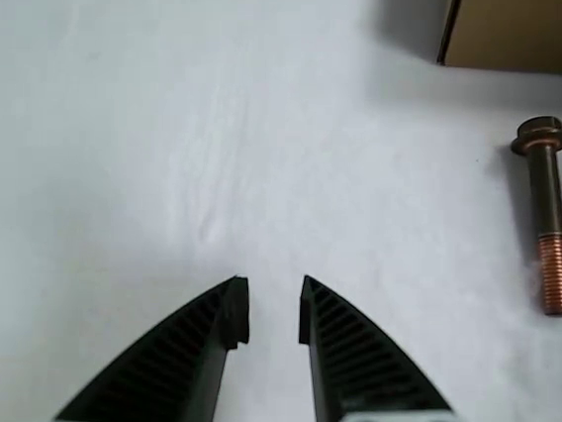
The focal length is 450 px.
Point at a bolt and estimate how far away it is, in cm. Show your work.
Pixel: (542, 136)
Edge pixels: (541, 117), (543, 306)
Apparent size = √((543 - 541)² + (306 - 117)²) = 189 px
True size ≈ 7.4 cm
Depth = focal length · true size / apparent size = 450 · 7.4 / 189 = 17.6 cm
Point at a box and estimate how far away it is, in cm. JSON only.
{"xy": [499, 28], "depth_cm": 18.5}
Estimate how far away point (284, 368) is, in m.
0.174
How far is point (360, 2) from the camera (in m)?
0.242
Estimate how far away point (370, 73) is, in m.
0.223
